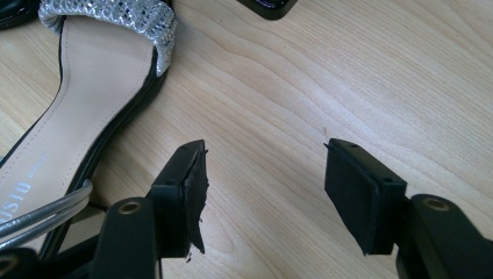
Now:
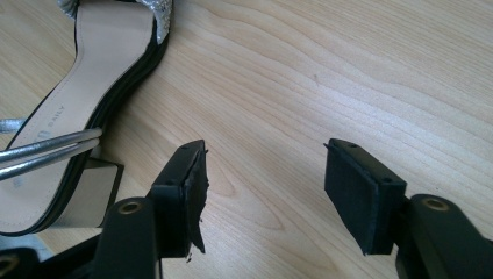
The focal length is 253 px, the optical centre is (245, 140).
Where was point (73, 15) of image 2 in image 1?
[58, 30]
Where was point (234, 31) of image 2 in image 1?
[241, 69]
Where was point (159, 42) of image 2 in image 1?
[159, 74]
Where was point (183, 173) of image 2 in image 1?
on the gripper
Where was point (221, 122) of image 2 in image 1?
[223, 170]
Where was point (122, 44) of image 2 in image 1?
[116, 74]
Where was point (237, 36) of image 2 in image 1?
[245, 75]
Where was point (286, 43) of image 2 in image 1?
[296, 89]
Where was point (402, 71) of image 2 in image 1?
[411, 133]
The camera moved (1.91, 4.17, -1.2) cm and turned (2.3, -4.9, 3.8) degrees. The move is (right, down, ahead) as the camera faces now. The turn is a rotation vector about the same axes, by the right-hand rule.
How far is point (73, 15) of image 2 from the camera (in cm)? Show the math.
In image 1: (58, 30)
Lens distortion: small
Corrected for the turn = (58, 30) rotated by (-2.3, 4.9, -3.8) degrees = (86, 59)
Disparity in y = 59 - 15 = 44 px
Pixels from centre = 59 - 140 = -81 px
Depth = (focal length · move down - pixels from centre · move ahead) / disparity = (253 · 4.17 - (-81) · (-1.2)) / 44 = (1055.01 - 97.2) / 44 = 957.81 / 44 = 21.8 cm
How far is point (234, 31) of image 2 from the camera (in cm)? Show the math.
In image 1: (241, 69)
Lens distortion: small
Corrected for the turn = (241, 69) rotated by (-2.3, 4.9, -3.8) degrees = (258, 79)
Disparity in y = 79 - 31 = 48 px
Pixels from centre = 79 - 140 = -61 px
Depth = (focal length · move down - pixels from centre · move ahead) / disparity = (253 · 4.17 - (-61) · (-1.2)) / 48 = (1055.01 - 73.2) / 48 = 981.81 / 48 = 20.5 cm
